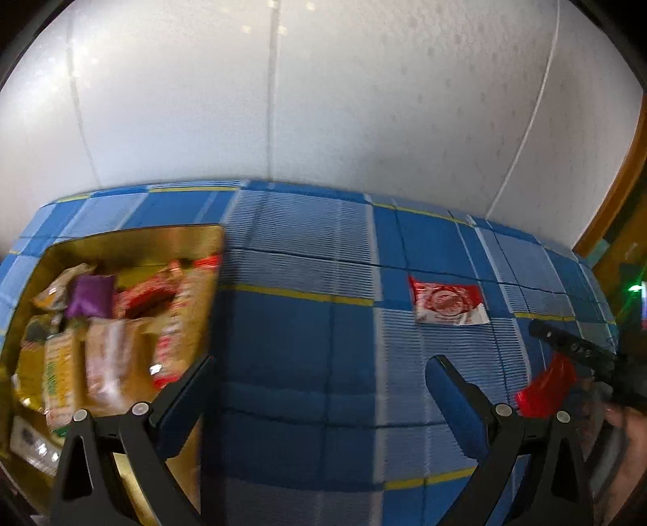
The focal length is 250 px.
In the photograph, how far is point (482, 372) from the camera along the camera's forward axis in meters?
0.188

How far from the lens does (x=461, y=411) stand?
6.8 centimetres

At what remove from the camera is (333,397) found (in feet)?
0.564

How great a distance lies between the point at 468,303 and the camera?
23.8 cm

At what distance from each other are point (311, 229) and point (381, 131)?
183 millimetres

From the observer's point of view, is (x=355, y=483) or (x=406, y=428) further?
(x=406, y=428)

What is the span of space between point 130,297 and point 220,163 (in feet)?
0.864

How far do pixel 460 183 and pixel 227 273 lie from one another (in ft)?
1.252

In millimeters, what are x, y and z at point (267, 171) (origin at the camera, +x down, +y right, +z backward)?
(-173, -85, -364)

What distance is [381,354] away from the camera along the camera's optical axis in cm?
19.8

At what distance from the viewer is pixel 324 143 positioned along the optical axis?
326 millimetres

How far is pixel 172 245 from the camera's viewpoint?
8.40 inches

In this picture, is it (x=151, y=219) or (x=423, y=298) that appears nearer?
(x=423, y=298)

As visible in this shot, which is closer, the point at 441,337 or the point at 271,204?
the point at 441,337

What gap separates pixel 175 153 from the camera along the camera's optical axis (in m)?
0.328

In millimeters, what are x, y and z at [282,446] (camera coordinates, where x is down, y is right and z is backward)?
(118, -27, -145)

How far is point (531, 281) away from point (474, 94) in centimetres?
28.8

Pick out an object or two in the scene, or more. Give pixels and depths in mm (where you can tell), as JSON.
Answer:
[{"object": "crinkled red-and-white sachet", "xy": [447, 302], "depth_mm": 237}, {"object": "blue checked tabletop", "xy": [299, 324], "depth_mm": 210}, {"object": "white wall", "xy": [324, 101], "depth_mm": 277}, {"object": "purple packet", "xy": [91, 295]}, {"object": "gold tin", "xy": [134, 239], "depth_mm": 203}]
